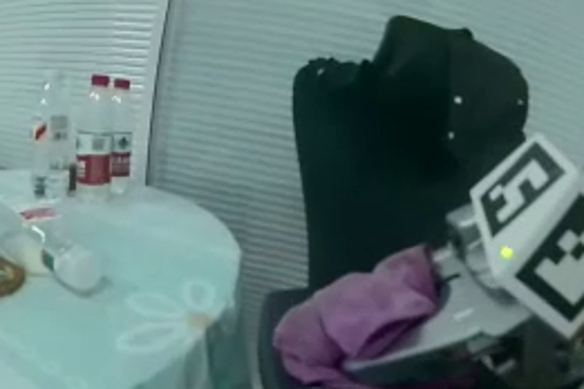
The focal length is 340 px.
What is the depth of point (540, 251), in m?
0.146
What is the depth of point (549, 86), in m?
0.719
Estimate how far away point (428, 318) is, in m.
0.209
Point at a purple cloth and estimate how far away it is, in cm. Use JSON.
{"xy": [359, 316], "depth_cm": 21.4}
